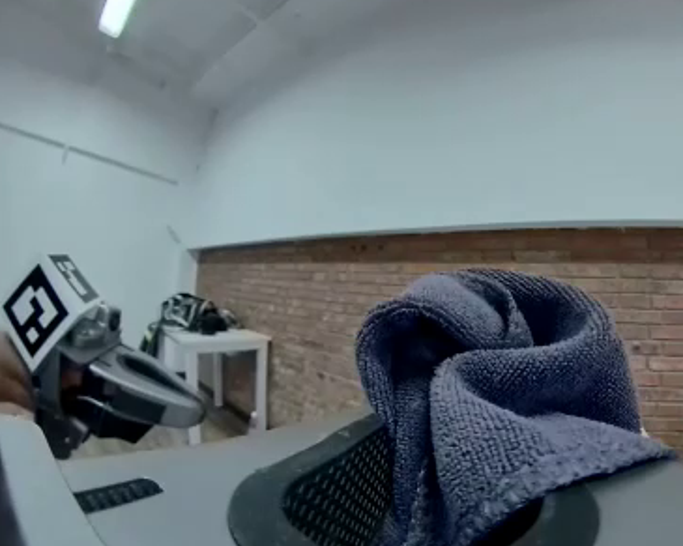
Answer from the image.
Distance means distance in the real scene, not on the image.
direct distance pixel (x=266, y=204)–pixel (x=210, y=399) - 6 ft
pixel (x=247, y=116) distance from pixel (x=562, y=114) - 9 ft
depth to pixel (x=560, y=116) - 3 ft
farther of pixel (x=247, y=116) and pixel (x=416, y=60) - Pixel (x=247, y=116)
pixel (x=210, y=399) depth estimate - 9 ft
